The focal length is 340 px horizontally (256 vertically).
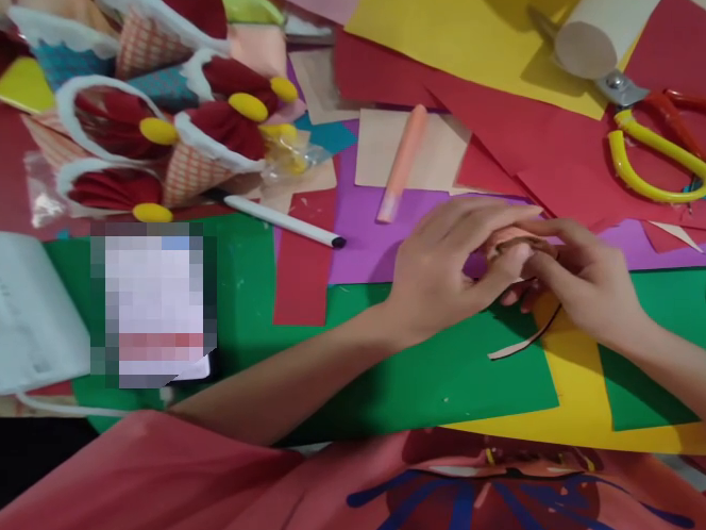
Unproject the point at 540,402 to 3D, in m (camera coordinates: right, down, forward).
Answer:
(0.139, 0.143, 0.220)

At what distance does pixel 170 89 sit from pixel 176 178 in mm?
76

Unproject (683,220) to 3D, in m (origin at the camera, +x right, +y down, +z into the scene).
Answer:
(0.251, -0.055, 0.204)

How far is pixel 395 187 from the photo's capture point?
293mm

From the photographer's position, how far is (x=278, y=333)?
314mm

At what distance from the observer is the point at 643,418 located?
18.9 cm

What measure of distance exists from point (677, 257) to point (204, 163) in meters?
0.352

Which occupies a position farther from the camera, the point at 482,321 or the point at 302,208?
the point at 302,208

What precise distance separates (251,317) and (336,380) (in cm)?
11.2

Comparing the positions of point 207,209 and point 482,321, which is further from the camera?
point 207,209

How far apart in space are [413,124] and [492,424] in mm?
324

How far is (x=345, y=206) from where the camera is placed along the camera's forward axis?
1.017ft

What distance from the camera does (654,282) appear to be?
0.665 feet

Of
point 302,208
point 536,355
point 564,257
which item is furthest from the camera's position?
point 302,208

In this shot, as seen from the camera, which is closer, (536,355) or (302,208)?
(536,355)

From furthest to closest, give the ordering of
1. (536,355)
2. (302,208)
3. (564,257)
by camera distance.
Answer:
(302,208) > (536,355) > (564,257)

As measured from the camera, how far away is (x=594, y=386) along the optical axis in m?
0.208

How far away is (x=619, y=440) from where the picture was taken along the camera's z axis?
0.644 ft

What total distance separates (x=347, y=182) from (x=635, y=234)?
0.238 meters

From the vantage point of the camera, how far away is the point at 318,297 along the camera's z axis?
0.305 m

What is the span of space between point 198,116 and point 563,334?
31.2 cm

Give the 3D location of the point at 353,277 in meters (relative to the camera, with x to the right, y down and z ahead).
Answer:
(0.001, 0.014, 0.297)

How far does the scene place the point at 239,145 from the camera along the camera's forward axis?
302 millimetres
